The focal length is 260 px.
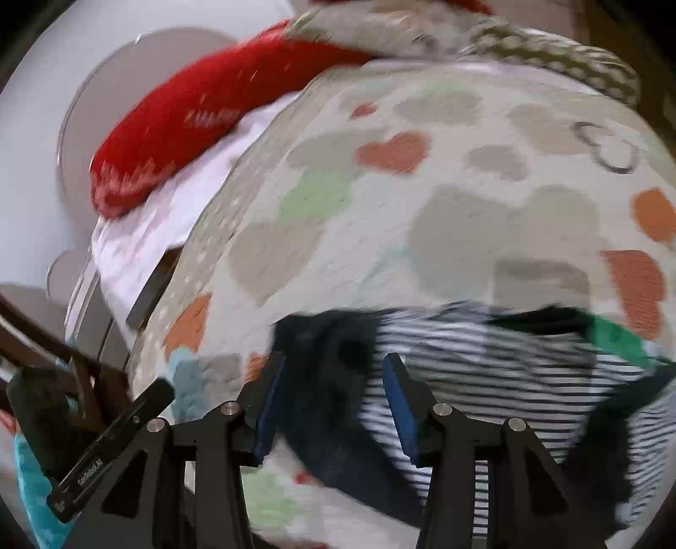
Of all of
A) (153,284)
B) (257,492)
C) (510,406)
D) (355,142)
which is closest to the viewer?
(510,406)

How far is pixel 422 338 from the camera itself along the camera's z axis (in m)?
0.157

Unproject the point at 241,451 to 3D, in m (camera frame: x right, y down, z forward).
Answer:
(-0.027, 0.048, 0.063)

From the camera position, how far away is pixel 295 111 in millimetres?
396

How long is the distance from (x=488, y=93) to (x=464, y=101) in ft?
0.180

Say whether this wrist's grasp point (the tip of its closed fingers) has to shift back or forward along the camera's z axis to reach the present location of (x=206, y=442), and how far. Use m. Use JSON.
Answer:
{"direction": "back", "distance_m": 0.069}

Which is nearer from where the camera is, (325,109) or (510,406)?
(510,406)

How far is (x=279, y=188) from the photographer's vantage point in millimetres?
309

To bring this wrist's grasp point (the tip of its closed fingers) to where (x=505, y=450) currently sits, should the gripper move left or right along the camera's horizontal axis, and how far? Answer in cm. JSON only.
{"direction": "right", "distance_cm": 5.1}

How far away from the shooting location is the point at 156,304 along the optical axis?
0.304m

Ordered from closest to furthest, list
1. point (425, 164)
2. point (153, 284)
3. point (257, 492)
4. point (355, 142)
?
point (257, 492) → point (425, 164) → point (355, 142) → point (153, 284)

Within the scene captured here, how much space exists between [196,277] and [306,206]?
0.544ft

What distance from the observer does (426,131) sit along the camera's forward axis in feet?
0.835

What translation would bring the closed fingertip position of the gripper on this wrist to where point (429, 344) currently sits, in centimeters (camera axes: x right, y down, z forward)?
(5.9, -0.2, 2.6)

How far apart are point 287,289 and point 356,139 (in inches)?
8.55

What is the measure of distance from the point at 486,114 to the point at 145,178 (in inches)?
30.21

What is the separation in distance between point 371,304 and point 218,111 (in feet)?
1.907

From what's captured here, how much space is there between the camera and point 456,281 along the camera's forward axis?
0.576 ft

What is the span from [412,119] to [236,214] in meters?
0.266

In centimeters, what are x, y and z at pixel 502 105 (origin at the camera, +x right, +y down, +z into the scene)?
(22.8, -25.0, 22.7)

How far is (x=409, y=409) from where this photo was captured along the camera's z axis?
0.079 metres

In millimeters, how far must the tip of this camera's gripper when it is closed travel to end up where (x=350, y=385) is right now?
37

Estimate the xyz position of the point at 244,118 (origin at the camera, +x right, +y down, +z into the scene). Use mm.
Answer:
(-213, -411, 494)

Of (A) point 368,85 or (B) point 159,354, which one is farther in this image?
(A) point 368,85

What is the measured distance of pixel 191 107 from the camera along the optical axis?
16.64 inches

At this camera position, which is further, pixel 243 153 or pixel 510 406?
pixel 243 153

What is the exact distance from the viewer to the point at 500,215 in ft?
0.592
